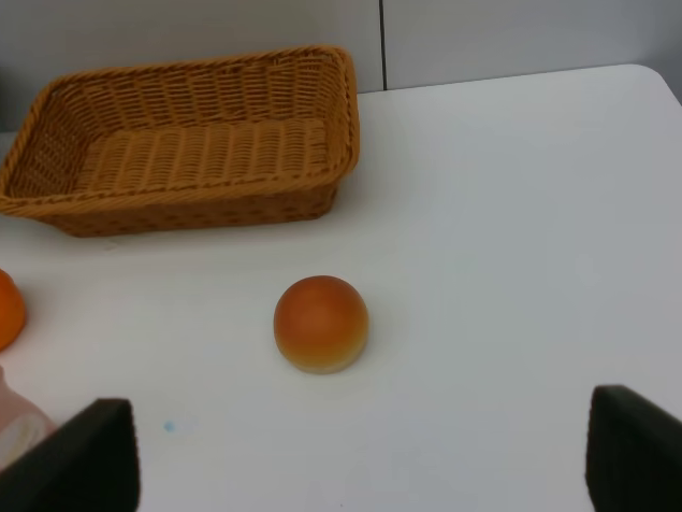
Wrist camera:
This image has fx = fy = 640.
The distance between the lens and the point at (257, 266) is 514 mm.
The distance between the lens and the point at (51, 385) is 458 mm.
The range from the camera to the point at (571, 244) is 492 mm.
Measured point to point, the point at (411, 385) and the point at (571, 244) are 172 mm apart.
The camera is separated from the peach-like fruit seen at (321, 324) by 416 mm.
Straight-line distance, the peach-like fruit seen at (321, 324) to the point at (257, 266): 118 mm.
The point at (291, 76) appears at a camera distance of 615 mm.
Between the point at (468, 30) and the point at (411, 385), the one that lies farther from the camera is the point at (468, 30).
